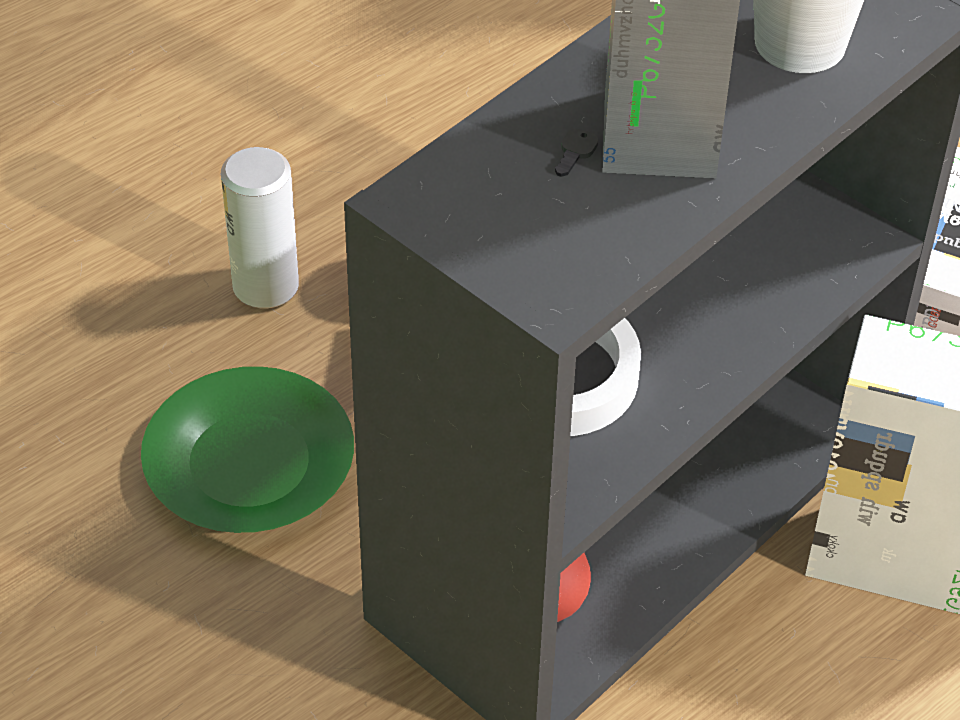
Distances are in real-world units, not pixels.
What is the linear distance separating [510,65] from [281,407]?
0.441 meters

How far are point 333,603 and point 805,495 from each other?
35.6 cm

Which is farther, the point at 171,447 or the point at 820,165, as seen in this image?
the point at 171,447

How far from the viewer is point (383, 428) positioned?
1362mm

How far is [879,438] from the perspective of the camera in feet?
4.755

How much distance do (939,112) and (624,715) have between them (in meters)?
0.459

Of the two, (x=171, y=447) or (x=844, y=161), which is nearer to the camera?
(x=844, y=161)

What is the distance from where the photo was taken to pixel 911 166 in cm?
147.0

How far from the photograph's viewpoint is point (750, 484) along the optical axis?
5.310 feet

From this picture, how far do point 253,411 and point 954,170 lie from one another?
58.5 centimetres

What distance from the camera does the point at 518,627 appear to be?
4.541ft

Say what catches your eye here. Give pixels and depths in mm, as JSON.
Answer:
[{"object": "plate", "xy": [247, 449], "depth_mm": 1647}]

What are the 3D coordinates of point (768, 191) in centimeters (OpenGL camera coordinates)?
(16.6, 9.7, -125.7)

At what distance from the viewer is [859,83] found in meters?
1.310

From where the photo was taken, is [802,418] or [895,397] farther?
[802,418]

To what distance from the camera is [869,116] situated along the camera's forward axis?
130.9 cm

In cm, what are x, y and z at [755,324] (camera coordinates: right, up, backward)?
(18.3, 2.4, -145.2)

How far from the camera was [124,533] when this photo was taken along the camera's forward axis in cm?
160.0
